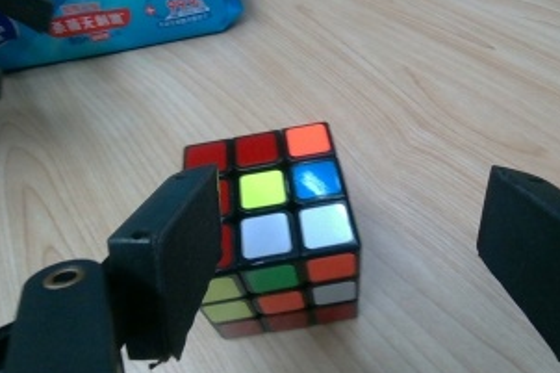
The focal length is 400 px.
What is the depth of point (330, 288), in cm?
13.5
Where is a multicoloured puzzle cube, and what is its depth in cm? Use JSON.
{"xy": [282, 288], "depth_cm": 13.1}
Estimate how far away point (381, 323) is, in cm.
15.8
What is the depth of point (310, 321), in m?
0.15
